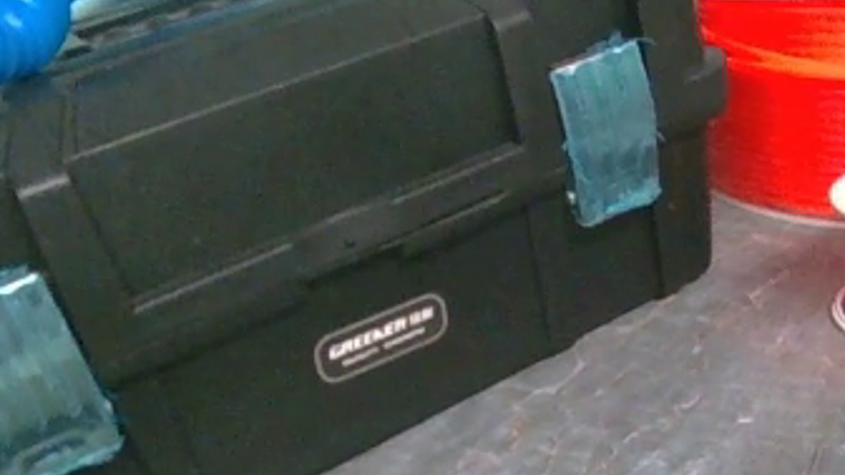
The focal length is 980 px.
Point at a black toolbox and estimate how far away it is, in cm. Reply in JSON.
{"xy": [61, 322], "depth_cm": 33.2}
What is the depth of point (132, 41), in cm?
39.2
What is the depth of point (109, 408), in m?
0.356
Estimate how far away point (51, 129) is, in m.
0.327
